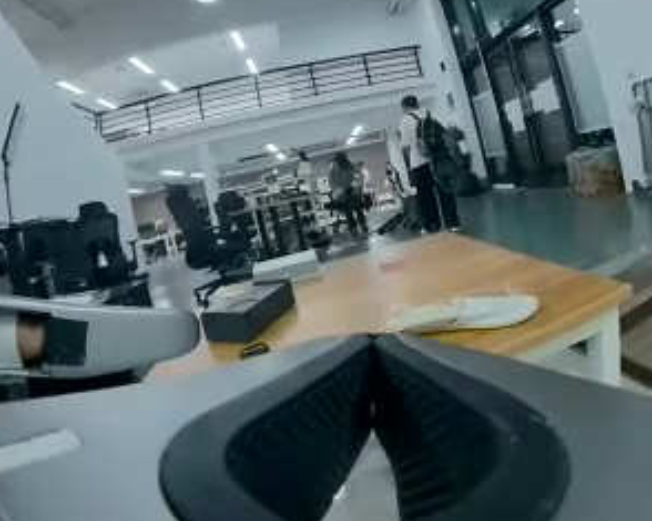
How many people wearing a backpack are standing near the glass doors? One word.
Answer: One
Which of the two, the spot seen at (x=464, y=313) or the surface at (x=633, y=129), is further from the camera?
Answer: the surface at (x=633, y=129)
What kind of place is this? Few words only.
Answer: An open-plan office with a mezzanine
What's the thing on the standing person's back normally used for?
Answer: It's a backpack, used for carrying personal belongings.
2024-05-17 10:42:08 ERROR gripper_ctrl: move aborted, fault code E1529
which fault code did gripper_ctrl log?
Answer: The gripper_ctrl fault code was E1529.
Tell me the distance from the viewpoint to the surface at (x=604, y=154).
Answer: approx. 2.62 m
